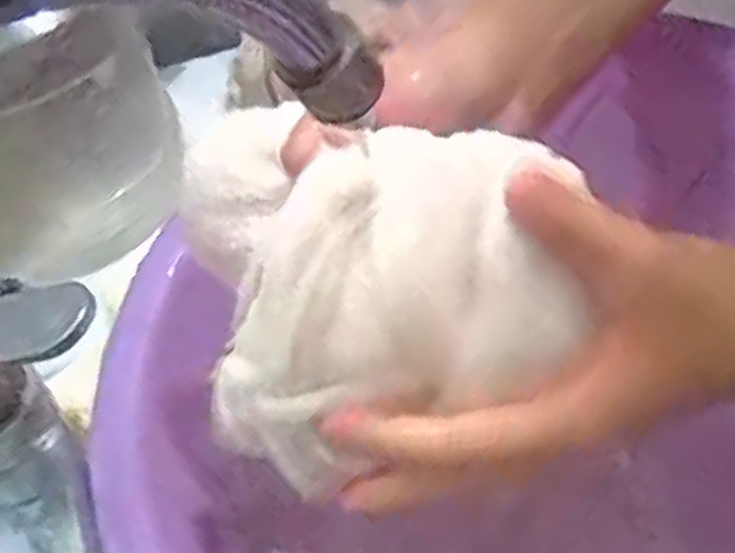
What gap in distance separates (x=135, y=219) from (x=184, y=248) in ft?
0.171

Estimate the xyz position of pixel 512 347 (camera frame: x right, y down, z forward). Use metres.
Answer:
(0.041, 0.020, 0.264)

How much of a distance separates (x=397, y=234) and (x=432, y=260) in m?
0.013

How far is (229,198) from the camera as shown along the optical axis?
328 mm

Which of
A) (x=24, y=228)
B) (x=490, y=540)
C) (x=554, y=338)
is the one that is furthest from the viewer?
(x=24, y=228)

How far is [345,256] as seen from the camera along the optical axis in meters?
0.282

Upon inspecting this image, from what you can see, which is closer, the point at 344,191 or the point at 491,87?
the point at 344,191

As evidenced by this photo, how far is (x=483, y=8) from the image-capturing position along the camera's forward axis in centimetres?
34.6

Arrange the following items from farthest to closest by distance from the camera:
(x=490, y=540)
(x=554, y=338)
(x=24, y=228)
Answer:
(x=24, y=228) → (x=490, y=540) → (x=554, y=338)

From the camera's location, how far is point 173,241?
448 mm

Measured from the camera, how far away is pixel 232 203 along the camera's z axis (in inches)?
12.91

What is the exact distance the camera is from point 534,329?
0.261 meters

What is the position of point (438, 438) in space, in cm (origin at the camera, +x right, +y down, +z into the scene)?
(2.1, 4.9, 28.0)

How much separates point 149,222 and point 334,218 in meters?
0.227

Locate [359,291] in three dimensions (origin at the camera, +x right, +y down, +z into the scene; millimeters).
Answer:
(-2, 5, 280)

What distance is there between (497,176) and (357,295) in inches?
2.16

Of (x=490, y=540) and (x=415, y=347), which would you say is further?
(x=490, y=540)

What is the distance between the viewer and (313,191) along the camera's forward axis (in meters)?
0.294

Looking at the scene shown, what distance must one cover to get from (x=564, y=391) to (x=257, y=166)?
13.1 centimetres

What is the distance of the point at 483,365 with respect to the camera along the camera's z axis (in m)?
0.268

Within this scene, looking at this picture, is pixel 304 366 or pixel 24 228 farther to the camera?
pixel 24 228

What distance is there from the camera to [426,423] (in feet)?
0.919

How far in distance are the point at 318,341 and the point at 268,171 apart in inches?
2.79
